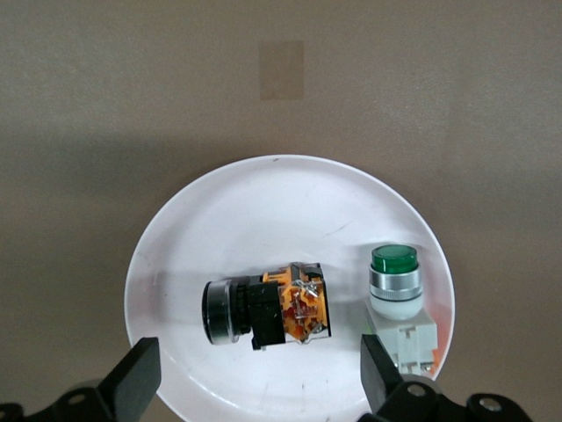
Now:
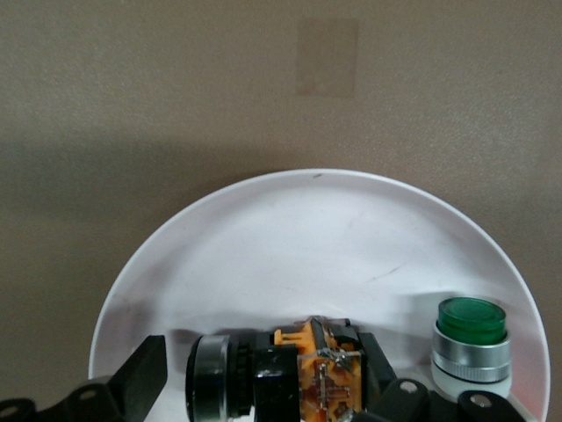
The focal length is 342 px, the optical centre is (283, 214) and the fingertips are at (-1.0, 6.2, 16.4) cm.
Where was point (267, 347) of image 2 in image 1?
[258, 283]
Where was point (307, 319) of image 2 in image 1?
[288, 265]
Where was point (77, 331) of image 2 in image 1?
[112, 283]
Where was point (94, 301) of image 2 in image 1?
[123, 260]
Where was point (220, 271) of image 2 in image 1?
[215, 233]
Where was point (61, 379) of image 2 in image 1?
[103, 318]
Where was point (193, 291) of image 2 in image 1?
[196, 249]
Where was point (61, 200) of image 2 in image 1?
[94, 187]
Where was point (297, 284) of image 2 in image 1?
[271, 241]
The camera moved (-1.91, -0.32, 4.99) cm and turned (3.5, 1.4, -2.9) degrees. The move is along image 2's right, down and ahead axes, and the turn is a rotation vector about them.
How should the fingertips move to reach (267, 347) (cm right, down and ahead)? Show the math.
Match in image 1: (258, 283)
Lens distortion: small
Without the rotation = (258, 283) rotated by (-3.5, -1.4, 2.9) degrees = (245, 304)
Shift in y = 304 - 347 = -43 px
Pixels from centre = 304 - 214 = 90 px
Depth = (focal length · move down - pixels from centre · move ahead) / shift = (342 · (-0.32) - 90 · 4.99) / (-43) = (-109.44 - 449.1) / (-43) = -558.54 / (-43) = 13.0 cm
Right of the camera = (x - centre x) · depth / focal length = (267 - 283) · 13.0 / 342 = -0.6 cm
Down from the camera = (y - centre y) · depth / focal length = (347 - 214) · 13.0 / 342 = 5.1 cm
From the fingertips = (right, down, depth) - fingertips = (-0.6, 5.1, 13.0) - (-1.0, 6.2, 16.4) = (0.4, -1.1, -3.4) cm
Between the fingers? maybe
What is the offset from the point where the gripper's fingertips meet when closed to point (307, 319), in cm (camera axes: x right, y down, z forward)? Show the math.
Match in image 1: (288, 265)
Lens distortion: small
Without the rotation = (288, 265) rotated by (-3.5, -1.4, 2.9) degrees = (277, 287)
Shift in y = 287 - 319 = -32 px
Pixels from centre = 287 - 214 = 73 px
Depth = (focal length · move down - pixels from centre · move ahead) / shift = (342 · (-0.32) - 73 · 4.99) / (-32) = (-109.44 - 364.27) / (-32) = -473.71 / (-32) = 14.8 cm
Right of the camera = (x - centre x) · depth / focal length = (307 - 283) · 14.8 / 342 = 1.0 cm
Down from the camera = (y - centre y) · depth / focal length = (319 - 214) · 14.8 / 342 = 4.5 cm
From the fingertips = (right, down, depth) - fingertips = (1.0, 4.5, 14.8) - (-1.0, 6.2, 16.4) = (2.0, -1.7, -1.6) cm
Between the fingers? maybe
